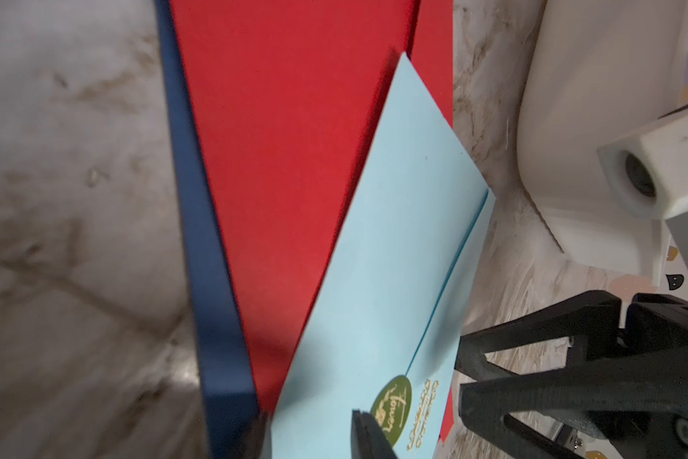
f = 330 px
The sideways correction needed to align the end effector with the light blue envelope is 3 cm to the right.
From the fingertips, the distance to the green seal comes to 6 cm.
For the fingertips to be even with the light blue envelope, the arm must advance 4 cm.
